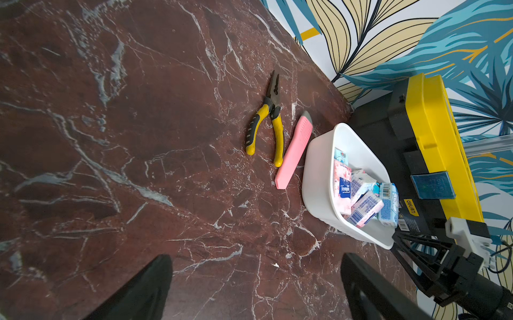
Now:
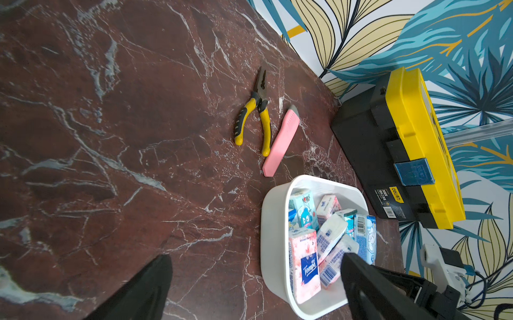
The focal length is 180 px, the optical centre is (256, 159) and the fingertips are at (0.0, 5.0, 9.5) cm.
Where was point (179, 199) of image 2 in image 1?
[187, 215]
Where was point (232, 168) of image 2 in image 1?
[243, 180]
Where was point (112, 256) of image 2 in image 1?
[113, 281]
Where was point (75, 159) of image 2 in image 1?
[75, 172]
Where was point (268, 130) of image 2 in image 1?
[280, 138]
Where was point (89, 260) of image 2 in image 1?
[87, 286]
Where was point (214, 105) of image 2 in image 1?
[225, 111]
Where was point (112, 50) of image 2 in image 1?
[119, 52]
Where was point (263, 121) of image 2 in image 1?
[276, 129]
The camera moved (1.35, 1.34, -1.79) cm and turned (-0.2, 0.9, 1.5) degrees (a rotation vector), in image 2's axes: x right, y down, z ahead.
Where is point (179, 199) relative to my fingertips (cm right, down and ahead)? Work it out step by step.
Match in image 1: (187, 215)
Lens distortion: small
With the camera's turn undone = (187, 215) rotated by (0.2, -0.9, -1.5) degrees = (185, 216)
Parallax in y = 216 - 199 = 17 px
Pixels from centre = 216 - 159 = 57 px
Depth = (focal length * move down - pixels from centre * move ahead) / parallax = (180 * 1.34 - 57 * (-1.79)) / 17 = (241.2 - (-102.03)) / 17 = 343.23 / 17 = 20.2 cm
Right of the camera: about -8.6 cm
Down from the camera: about 4.2 cm
From the fingertips = (right, down, depth) - fingertips = (-8.6, 4.2, 20.2) - (0.0, 5.0, 9.5) = (-8.6, -0.8, 10.7) cm
Between the fingers? no
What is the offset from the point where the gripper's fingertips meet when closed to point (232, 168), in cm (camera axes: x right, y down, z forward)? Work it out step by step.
Match in image 1: (243, 180)
Lens distortion: small, but non-square pixels can throw off triangulation
Depth by eye: about 25.9 cm
Right of the camera = (x - centre x) * depth / focal length = (232 - 256) * 25.9 / 180 = -3.5 cm
Down from the camera = (y - centre y) * depth / focal length = (168 - 159) * 25.9 / 180 = 1.3 cm
From the fingertips = (right, down, depth) - fingertips = (-3.5, 1.3, 25.9) - (0.0, 5.0, 9.5) = (-3.5, -3.7, 16.4) cm
Between the fingers? no
